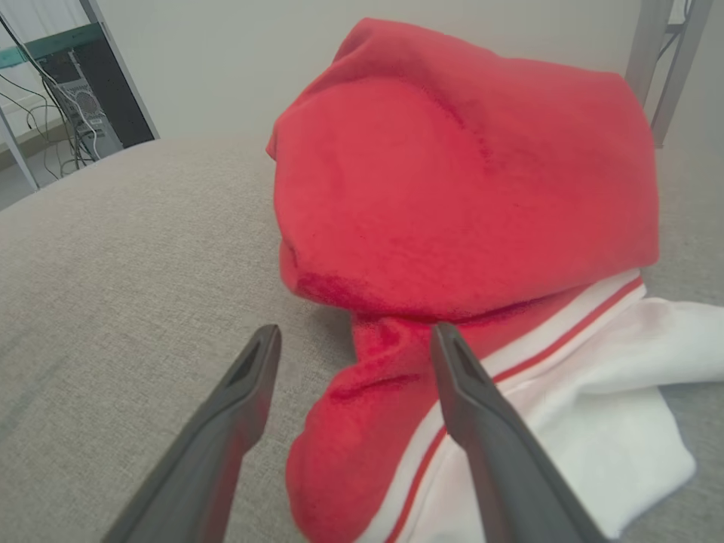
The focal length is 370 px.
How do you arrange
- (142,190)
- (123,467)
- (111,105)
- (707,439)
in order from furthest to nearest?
1. (111,105)
2. (142,190)
3. (123,467)
4. (707,439)

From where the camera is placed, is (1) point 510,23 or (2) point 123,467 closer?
(2) point 123,467

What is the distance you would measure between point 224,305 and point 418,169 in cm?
12.4

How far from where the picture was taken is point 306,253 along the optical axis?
112 millimetres

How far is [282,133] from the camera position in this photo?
0.518ft

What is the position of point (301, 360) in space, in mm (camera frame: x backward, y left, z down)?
(-163, 27, 39)

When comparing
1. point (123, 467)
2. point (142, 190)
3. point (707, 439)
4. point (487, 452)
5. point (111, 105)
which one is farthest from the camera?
point (111, 105)

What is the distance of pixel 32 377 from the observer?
18.5 centimetres

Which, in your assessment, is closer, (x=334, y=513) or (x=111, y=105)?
(x=334, y=513)

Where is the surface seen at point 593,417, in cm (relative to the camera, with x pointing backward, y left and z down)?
(-11.5, -7.1, 4.5)

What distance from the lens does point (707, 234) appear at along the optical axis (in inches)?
7.65

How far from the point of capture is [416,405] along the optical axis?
11.1cm

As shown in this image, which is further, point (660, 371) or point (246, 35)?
point (246, 35)

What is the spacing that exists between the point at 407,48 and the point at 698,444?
0.581 ft

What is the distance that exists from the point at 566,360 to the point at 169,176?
0.376 m

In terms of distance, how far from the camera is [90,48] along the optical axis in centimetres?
114.3

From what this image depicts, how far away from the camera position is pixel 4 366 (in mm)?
195

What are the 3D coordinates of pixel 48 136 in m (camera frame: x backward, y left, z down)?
(-1.722, 1.524, -0.656)

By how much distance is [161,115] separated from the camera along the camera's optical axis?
0.868m

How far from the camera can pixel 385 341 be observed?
10.9 centimetres

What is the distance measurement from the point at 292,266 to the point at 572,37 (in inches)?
22.26

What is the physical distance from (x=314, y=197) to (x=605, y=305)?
0.376 ft

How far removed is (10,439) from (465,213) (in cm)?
22.4
